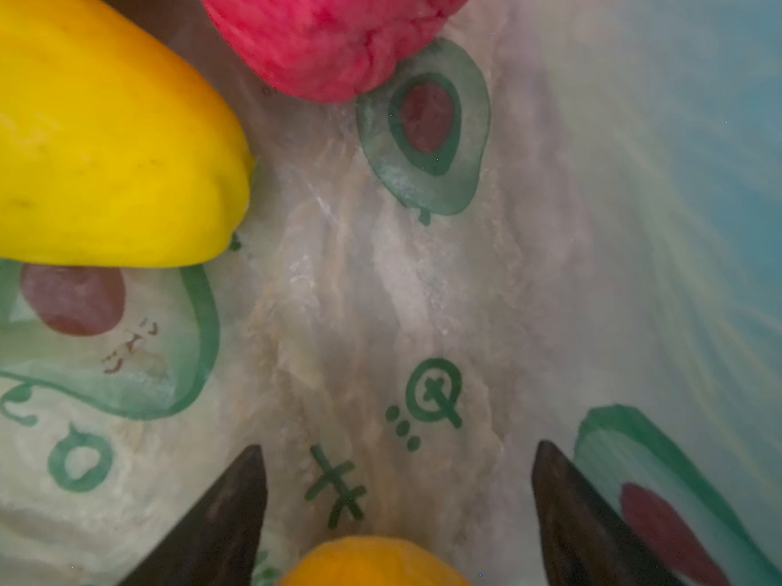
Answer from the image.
For alignment with the fruit seen at <41, 141>, the direction of travel is left.
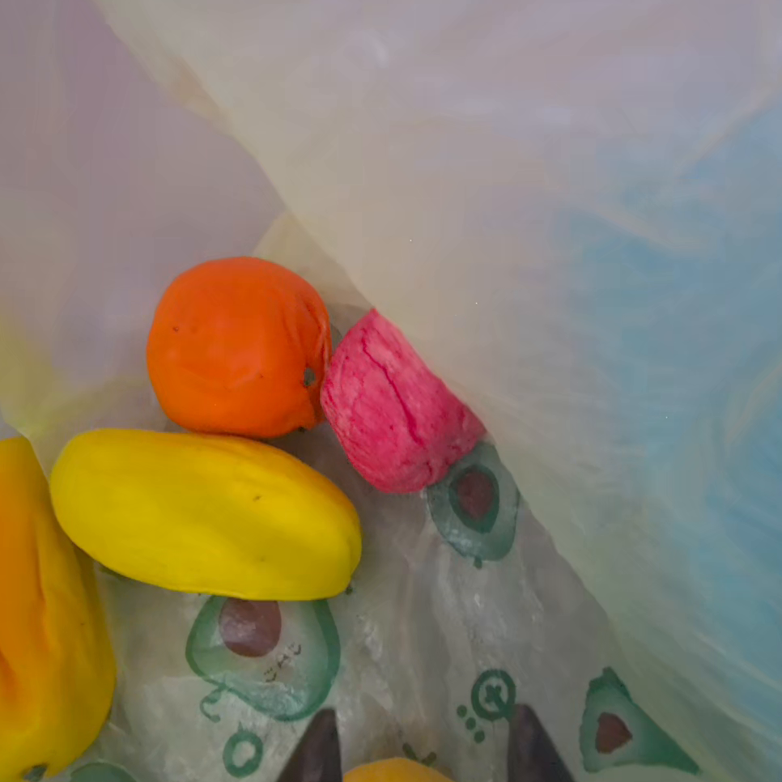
For alignment with the orange fruit seen at <239, 345>, the direction of travel is left.
